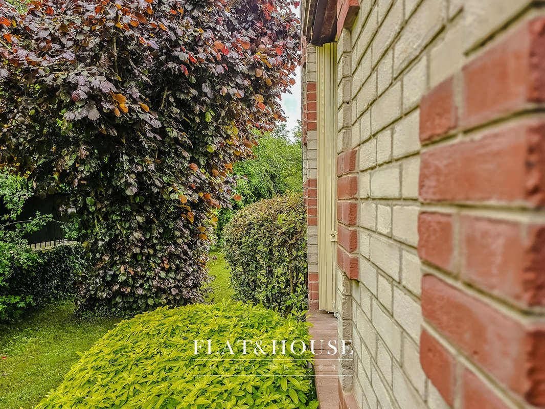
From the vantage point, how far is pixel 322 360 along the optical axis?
8.56ft

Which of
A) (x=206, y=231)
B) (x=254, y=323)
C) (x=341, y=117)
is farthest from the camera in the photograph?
(x=206, y=231)

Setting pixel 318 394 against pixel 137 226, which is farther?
pixel 137 226

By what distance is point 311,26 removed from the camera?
125 inches

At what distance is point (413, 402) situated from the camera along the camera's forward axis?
839mm

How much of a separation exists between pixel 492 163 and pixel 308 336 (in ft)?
8.40

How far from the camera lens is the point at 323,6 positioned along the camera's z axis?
8.47ft

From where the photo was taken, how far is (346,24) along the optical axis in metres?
1.53

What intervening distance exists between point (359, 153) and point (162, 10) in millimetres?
4240

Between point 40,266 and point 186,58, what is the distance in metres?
5.01

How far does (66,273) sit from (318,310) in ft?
19.6

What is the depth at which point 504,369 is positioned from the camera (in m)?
0.41

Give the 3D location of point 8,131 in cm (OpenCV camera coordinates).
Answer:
(-328, -90, 433)

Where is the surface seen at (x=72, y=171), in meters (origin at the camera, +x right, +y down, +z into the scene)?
(-2.41, -0.40, 4.20)

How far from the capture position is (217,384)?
222 cm

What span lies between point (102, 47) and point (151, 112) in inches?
35.2

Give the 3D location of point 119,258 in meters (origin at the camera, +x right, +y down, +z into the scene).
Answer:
(-2.18, 0.77, 4.96)

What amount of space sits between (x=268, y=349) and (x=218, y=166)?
349 cm

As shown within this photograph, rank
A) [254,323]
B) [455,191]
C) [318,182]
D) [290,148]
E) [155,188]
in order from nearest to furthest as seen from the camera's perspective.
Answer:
[455,191], [254,323], [318,182], [155,188], [290,148]

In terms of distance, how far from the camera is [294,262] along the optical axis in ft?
13.8

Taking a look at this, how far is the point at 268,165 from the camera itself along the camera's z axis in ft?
47.6

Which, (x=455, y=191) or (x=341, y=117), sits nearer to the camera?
(x=455, y=191)
